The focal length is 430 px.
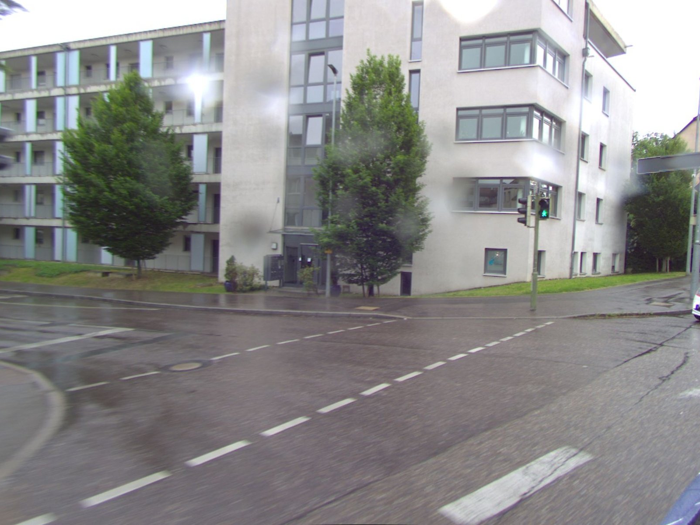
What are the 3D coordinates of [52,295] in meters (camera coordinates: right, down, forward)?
(-13.86, 1.45, 20.76)

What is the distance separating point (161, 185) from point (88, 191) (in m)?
3.21

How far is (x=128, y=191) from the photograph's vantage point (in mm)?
20869

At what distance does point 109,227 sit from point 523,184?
19466 mm

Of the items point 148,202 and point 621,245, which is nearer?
point 148,202

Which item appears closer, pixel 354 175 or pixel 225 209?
pixel 354 175

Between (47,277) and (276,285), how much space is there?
1408 cm

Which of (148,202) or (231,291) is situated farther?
(148,202)

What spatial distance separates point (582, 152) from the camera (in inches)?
823

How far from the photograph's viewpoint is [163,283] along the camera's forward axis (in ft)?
73.3

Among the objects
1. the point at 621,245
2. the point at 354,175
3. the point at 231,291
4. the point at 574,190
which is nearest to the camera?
the point at 354,175

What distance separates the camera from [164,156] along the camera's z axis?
74.3 feet

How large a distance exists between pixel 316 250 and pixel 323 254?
0.39 metres

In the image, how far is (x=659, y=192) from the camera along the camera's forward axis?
23.3m

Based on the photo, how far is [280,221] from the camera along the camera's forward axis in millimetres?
21698

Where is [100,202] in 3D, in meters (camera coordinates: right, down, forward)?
(-11.58, -2.69, 20.56)

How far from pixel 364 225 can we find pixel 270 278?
6679mm

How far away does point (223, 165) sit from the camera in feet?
74.6

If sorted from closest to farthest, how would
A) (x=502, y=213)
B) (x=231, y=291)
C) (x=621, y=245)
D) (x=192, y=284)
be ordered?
(x=502, y=213) < (x=231, y=291) < (x=192, y=284) < (x=621, y=245)

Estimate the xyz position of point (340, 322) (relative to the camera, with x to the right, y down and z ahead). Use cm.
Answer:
(-24, 145, 1097)

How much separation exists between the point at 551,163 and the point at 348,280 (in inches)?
402

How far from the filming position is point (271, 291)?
19417mm

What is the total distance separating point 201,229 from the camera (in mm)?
26616
